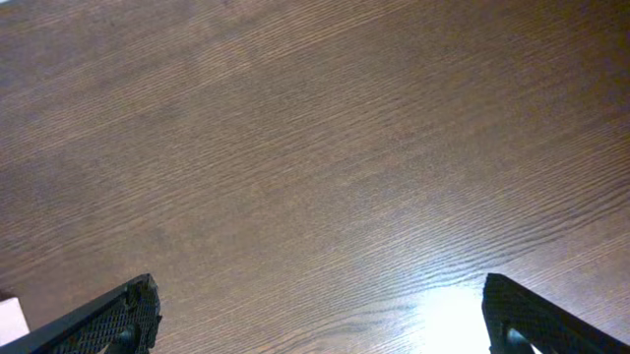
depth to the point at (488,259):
12.2 in.
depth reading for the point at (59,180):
11.7 in.
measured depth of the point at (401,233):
12.1 in.
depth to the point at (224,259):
11.8 in.
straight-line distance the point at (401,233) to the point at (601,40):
11.5 in.
